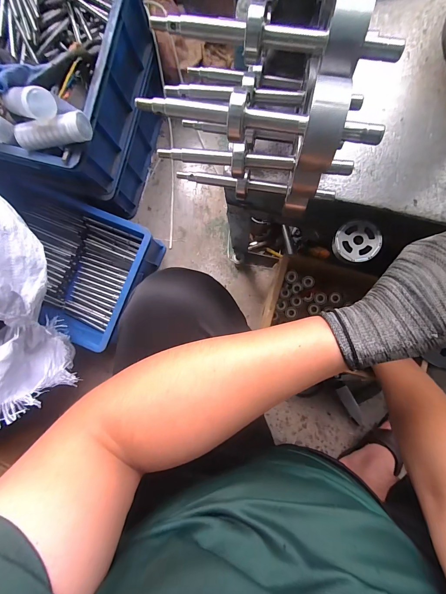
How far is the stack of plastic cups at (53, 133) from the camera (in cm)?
47.7
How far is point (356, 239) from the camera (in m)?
0.34
